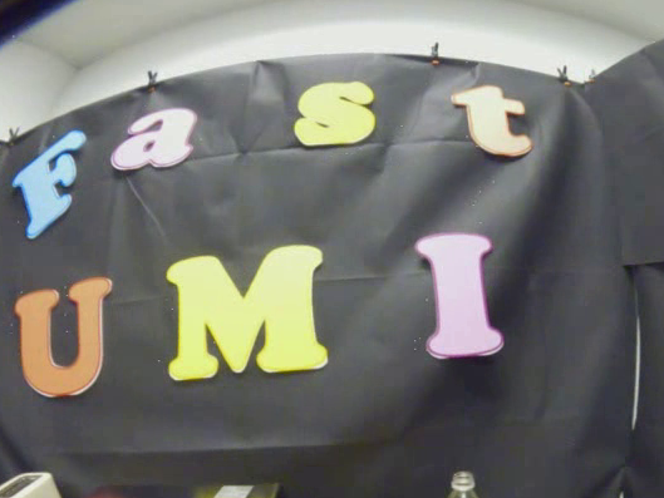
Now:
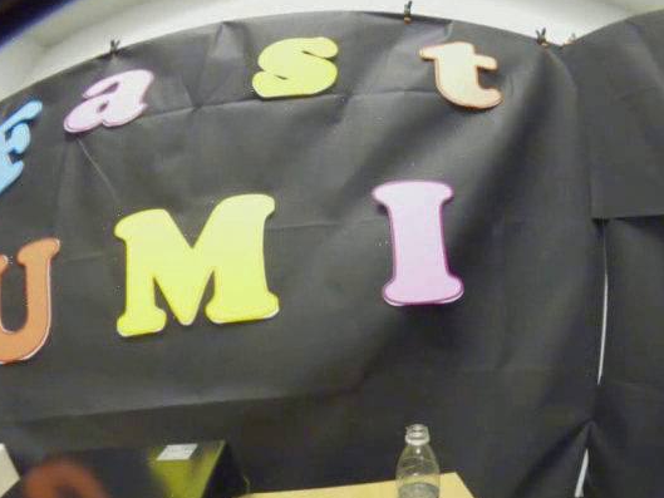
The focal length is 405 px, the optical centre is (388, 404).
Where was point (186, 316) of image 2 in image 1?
[237, 364]
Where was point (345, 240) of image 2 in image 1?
[391, 293]
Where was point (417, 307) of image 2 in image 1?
[459, 360]
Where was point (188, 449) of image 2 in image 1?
[244, 490]
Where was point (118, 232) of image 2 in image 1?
[170, 277]
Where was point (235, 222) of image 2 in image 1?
[284, 273]
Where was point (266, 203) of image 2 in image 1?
[314, 255]
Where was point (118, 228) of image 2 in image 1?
[170, 273]
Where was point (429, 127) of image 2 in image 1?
[466, 177]
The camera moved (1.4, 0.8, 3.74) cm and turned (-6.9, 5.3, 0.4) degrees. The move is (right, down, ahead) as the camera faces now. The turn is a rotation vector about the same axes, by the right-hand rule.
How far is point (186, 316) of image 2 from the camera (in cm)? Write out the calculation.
Same point in image 1: (237, 364)
Lens distortion: too large to triangulate
Estimated depth: about 72.0 cm
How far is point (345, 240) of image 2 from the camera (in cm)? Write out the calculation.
Same point in image 1: (391, 293)
Lens distortion: too large to triangulate
Estimated depth: about 71.7 cm
